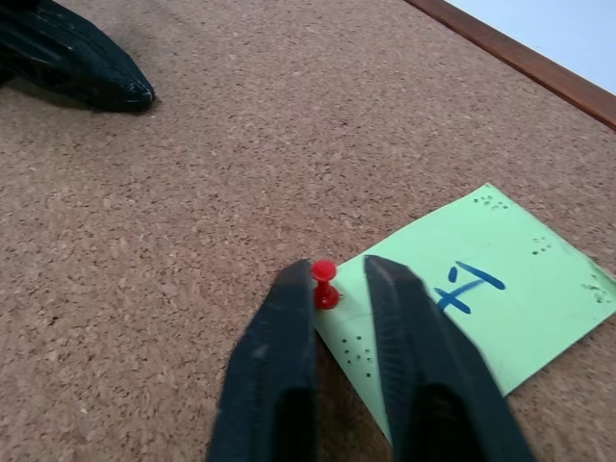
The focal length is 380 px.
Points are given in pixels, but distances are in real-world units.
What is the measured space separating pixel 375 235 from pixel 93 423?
0.089 meters

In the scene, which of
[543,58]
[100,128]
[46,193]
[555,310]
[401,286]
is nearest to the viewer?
[401,286]

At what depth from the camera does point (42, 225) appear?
0.397 ft

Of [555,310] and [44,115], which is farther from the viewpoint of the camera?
[44,115]

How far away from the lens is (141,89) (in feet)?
0.498

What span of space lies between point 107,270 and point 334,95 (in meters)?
0.114

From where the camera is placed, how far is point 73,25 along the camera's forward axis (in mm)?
148

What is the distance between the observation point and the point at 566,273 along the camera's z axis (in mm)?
109

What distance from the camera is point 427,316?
0.237 ft

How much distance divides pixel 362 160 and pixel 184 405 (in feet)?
0.321

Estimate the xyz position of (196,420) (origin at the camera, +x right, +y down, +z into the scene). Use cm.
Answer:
(-2.5, 4.3, 8.7)

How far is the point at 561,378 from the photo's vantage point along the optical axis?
0.092m

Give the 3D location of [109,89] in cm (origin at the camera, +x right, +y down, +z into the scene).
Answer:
(-7.8, -5.7, 15.0)

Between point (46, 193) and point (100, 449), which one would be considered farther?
point (46, 193)

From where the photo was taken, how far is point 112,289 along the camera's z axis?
107mm

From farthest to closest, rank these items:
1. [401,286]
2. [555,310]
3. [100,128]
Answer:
[100,128] > [555,310] > [401,286]

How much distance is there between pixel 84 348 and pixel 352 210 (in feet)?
0.283

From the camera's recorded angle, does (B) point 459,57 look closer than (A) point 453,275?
No

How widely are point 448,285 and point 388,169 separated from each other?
49 mm

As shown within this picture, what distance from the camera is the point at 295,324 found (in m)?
0.071

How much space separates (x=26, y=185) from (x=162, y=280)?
68mm

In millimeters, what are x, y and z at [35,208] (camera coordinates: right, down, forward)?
(-90, -8, 125)

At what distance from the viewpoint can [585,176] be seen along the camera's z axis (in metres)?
0.135
